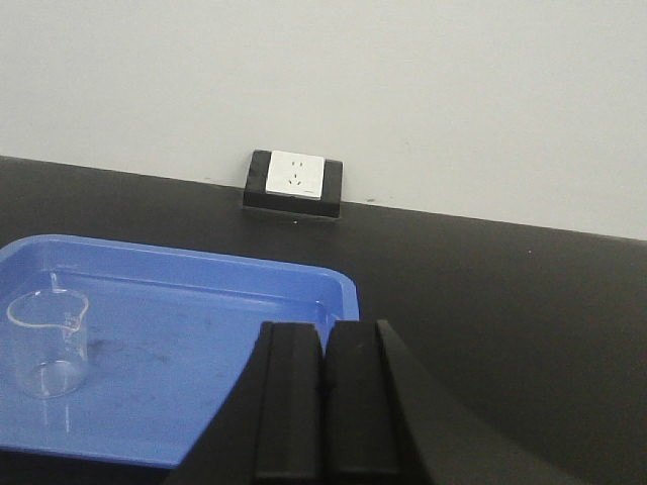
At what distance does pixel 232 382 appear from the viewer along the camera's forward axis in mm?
385

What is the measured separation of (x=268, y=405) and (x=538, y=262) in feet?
2.252

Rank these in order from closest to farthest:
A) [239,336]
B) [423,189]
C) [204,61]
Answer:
[239,336], [204,61], [423,189]

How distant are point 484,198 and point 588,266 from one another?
19.7 centimetres

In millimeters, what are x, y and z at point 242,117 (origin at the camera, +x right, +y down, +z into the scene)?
(-128, -172, 793)

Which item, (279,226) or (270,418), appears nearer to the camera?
(270,418)

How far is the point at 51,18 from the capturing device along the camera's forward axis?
741 millimetres

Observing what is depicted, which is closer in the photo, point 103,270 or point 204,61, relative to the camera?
point 103,270

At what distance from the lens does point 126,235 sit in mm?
597

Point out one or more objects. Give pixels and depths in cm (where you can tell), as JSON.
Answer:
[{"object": "beaker", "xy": [47, 345]}, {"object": "blue tray", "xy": [213, 354], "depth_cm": 41.1}]

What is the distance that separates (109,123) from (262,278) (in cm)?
45.6

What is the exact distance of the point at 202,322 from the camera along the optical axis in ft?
1.473

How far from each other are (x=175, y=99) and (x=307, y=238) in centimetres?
32.1

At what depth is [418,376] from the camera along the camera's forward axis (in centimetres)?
9.3

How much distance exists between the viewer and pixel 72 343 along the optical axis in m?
0.343

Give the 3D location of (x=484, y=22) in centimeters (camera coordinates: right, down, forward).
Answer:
(23.6, -30.0, 74.6)

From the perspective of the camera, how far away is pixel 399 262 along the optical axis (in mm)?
637

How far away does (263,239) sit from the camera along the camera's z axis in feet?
2.106
